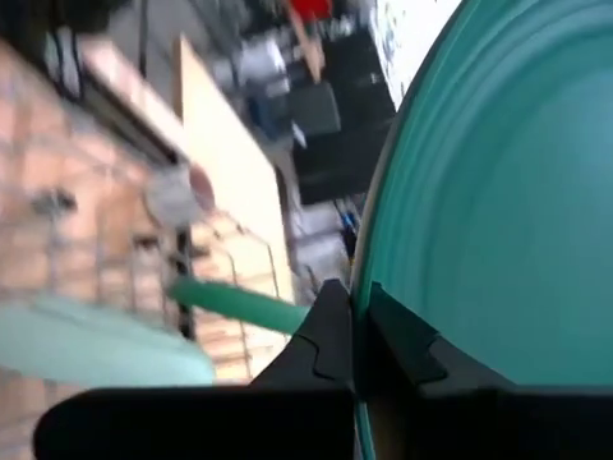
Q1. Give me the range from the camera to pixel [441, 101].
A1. 11.4 centimetres

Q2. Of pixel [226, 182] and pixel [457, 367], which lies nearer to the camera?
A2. pixel [457, 367]

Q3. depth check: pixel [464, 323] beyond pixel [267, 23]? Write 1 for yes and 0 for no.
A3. 0

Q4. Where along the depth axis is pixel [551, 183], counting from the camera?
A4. 14.1 centimetres

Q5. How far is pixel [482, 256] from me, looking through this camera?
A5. 14.0 centimetres

